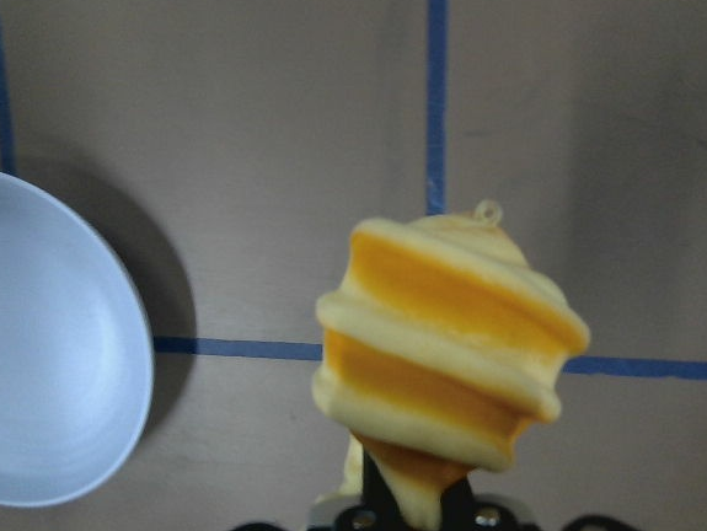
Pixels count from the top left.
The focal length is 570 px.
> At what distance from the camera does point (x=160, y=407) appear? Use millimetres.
approximately 348 mm
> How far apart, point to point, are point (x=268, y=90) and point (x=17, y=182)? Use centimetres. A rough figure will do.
approximately 15 cm
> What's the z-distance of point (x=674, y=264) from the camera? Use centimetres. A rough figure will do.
approximately 29 cm
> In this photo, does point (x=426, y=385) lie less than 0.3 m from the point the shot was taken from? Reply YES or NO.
YES
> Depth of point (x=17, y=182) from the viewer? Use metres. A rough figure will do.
approximately 0.32 m
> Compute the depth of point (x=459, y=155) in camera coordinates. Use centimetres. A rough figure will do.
approximately 29 cm
